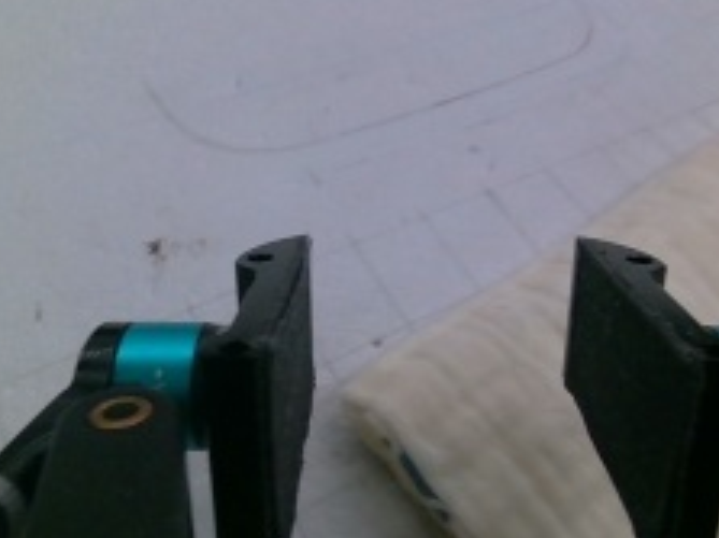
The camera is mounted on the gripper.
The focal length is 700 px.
> Can you tell me which is farther away, the cloth near (591, 488) or pixel (217, 185)?
[a] the cloth near (591, 488)
[b] pixel (217, 185)
b
> Estimate the camera's range to pixel (172, 56).
[a] 3.6 inches
[b] 7.6 inches
[c] 0.8 inches
[d] 1.7 inches
b
> Assess if pixel (649, 413) is at a larger distance from the camera than pixel (8, 281).
[a] No
[b] Yes
a
> How much distance separates the camera from pixel (75, 326)?
[a] 5.6 inches
[b] 11.4 inches
[c] 46.8 inches
[d] 23.1 inches
a
> How far back from the lens is pixel (385, 381)?
[a] 5.6 inches
[b] 15.2 inches
[c] 9.2 inches
a
> camera to pixel (504, 346) distance pls
[a] 3.0 inches
[b] 5.9 inches
b
